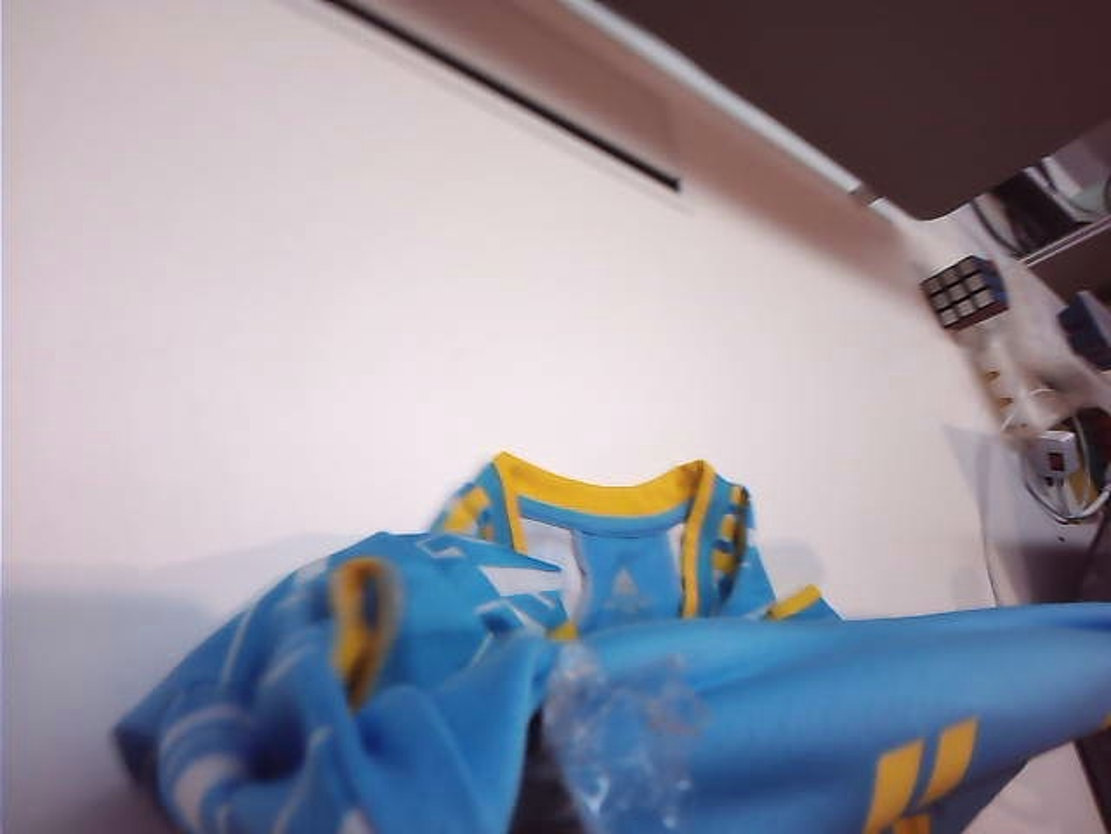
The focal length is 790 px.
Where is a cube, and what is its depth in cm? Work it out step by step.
Location: (966, 292)
Endpoints: (952, 264), (981, 323)
Size in the image = √((981 − 952)² + (323 − 264)²) = 66 px
Actual size ≈ 7.3 cm
Distance from the camera = focal length × actual size ÷ size in the image = 790 × 7.3 ÷ 66 = 87.4 cm
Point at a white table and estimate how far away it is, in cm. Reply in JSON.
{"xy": [346, 296], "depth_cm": 35.0}
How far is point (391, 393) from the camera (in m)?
0.345
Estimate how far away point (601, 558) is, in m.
0.384
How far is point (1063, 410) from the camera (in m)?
0.875
